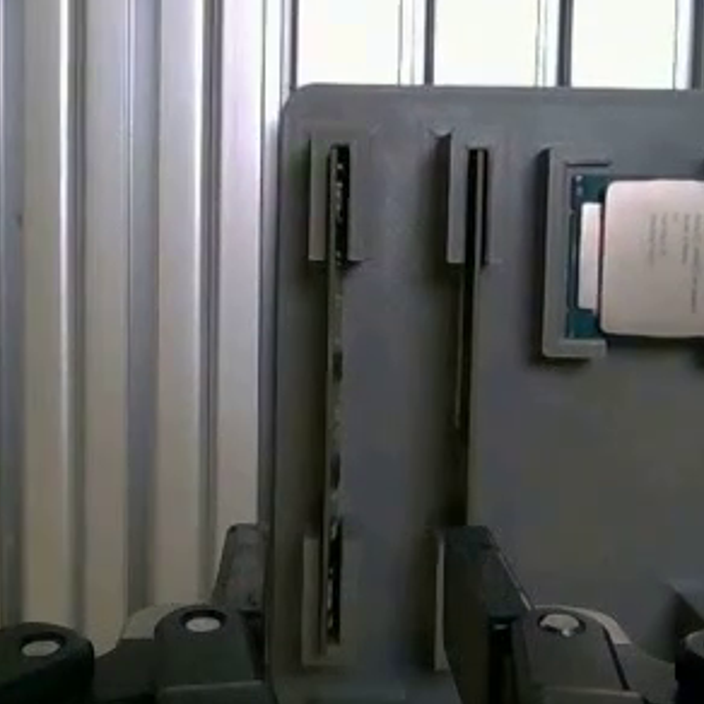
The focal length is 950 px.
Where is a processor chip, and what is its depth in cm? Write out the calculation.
Pixel: (671, 235)
Edges: (670, 179), (670, 336)
Size in pixels = 336 - 179 = 157 px
Real size ≈ 4.2 cm
Depth = focal length * real size / size in pixels = 950 * 4.2 / 157 = 25.4 cm
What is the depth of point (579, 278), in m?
0.258
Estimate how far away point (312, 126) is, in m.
0.271
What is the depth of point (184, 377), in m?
0.283
